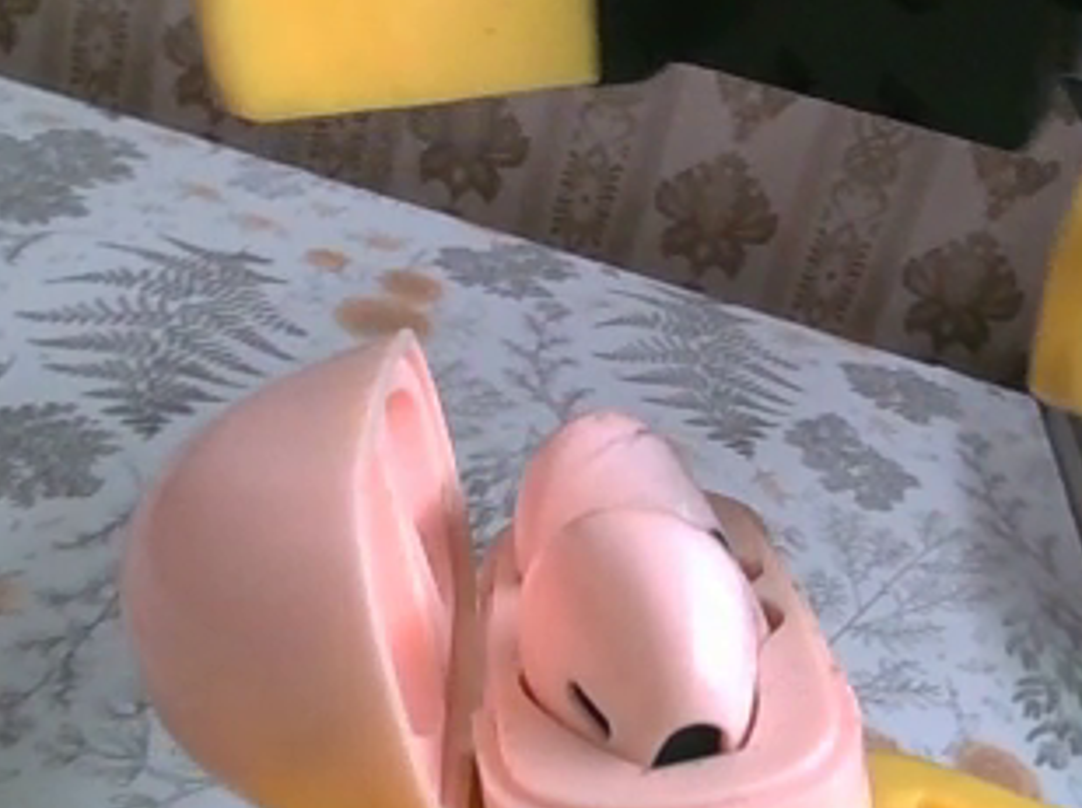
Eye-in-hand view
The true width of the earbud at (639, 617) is 0.013 m.
